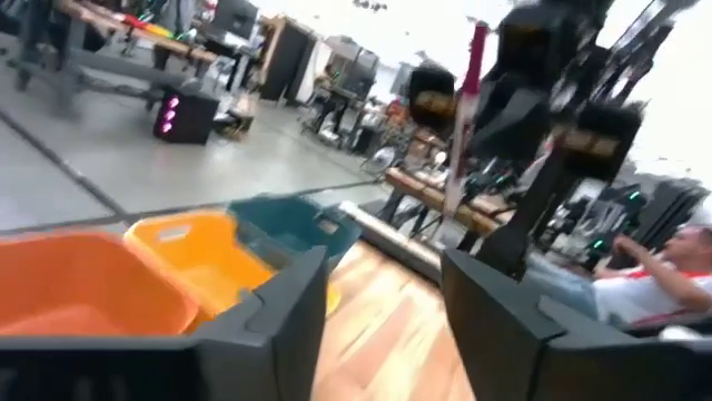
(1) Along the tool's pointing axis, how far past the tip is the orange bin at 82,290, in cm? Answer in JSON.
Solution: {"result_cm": 18.4}
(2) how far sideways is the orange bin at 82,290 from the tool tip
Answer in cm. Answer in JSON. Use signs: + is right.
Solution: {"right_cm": -26.4}
